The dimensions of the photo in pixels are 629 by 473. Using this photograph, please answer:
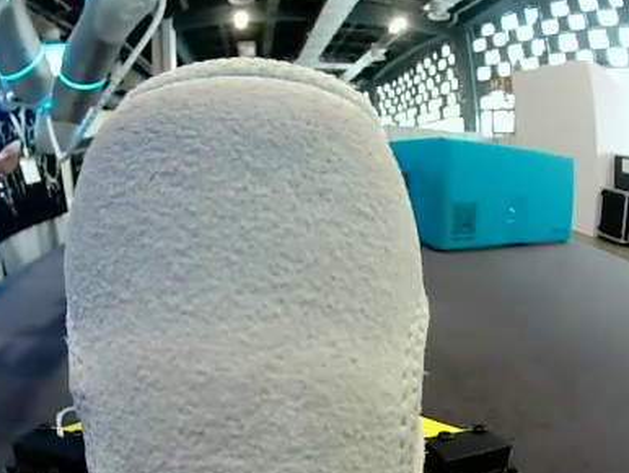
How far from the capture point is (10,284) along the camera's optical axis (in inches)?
13.38

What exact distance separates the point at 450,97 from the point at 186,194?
698.4cm

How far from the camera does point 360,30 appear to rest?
6.19 meters

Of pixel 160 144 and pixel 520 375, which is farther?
pixel 520 375

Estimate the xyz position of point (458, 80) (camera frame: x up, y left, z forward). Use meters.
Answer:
(2.967, -2.767, 5.600)

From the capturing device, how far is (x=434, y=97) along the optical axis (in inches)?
247.96

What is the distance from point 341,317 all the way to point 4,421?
202mm

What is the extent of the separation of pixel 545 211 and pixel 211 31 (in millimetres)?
6879

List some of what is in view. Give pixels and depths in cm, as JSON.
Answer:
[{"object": "shoe", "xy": [241, 309], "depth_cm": 4.7}]

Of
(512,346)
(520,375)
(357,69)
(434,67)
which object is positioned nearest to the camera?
(520,375)

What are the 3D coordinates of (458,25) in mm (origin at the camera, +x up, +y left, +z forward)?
(3986, -2802, 5130)

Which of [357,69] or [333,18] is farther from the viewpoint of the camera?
[357,69]

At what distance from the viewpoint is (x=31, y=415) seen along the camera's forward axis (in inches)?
4.75

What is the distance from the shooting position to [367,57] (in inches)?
274.58

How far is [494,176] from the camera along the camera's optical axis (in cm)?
41.0

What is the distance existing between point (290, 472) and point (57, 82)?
0.69 metres

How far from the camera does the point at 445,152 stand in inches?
15.27

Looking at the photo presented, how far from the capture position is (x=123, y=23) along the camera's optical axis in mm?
383
